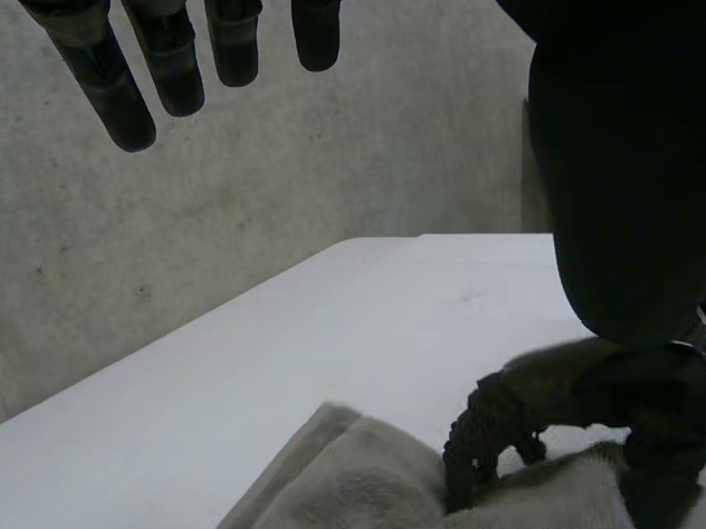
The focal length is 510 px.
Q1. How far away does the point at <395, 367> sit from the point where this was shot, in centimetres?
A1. That's 50.0 centimetres.

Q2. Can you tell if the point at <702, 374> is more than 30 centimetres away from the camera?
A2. No.

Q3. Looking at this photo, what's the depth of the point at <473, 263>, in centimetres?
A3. 72.6 centimetres.

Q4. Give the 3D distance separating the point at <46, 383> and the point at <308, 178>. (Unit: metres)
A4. That's roughly 0.547 metres.

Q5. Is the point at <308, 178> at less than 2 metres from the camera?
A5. Yes.

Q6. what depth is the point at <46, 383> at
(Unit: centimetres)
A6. Maybe 61.8 centimetres.

